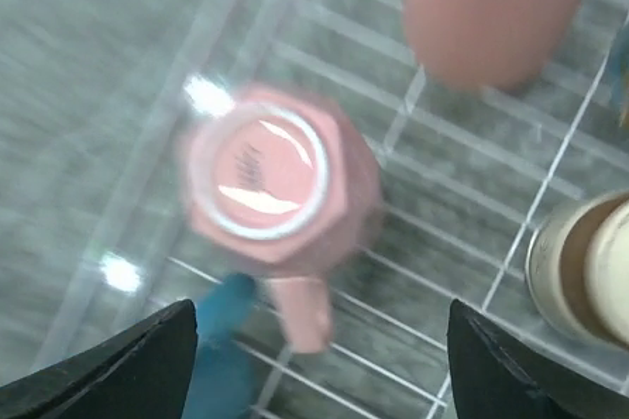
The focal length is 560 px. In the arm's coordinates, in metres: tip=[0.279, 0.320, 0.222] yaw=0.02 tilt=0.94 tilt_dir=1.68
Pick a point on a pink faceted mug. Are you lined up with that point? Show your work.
Pink faceted mug: at (281, 174)
Going straight down, the gripper lands at: (375, 296)
Offset right in the image ≈ -0.020 m
Offset up in the image ≈ 0.047 m
Image right, in the arm's axes = (cos(yaw), sin(yaw)) = (cos(0.02), sin(0.02)) = (1.000, 0.020)
Image up, in the arm's axes = (-sin(yaw), cos(yaw)) = (-0.020, 1.000)
Move = offset right × image right + offset up × image up = -0.020 × (1.000, 0.020) + 0.047 × (-0.020, 1.000) = (-0.021, 0.047) m
Target = tip + move = (0.279, 0.320) + (-0.021, 0.047) = (0.258, 0.367) m
Length of the move = √((-0.021)² + 0.047²) = 0.051 m
Lined up (within 0.02 m)? 0.051 ≥ 0.02, so no
